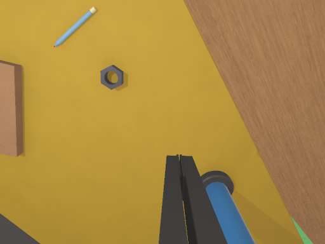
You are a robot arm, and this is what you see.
Q1. How far away does pixel (113,160) sit from the point where this was shot in mm?
A1. 422

Q2. Camera-to-pixel (102,137) range in mm?
A2. 399

Q3. Estimate how far from the lens the pen located at (76,26) is. Measure in mm.
A3. 313

Q4. How far is the pen located at (76,26) from the nut located at (107,80) in mm?
A4. 103

Q5. Find the depth of pixel (287,202). Measure in mm.
A5. 1741

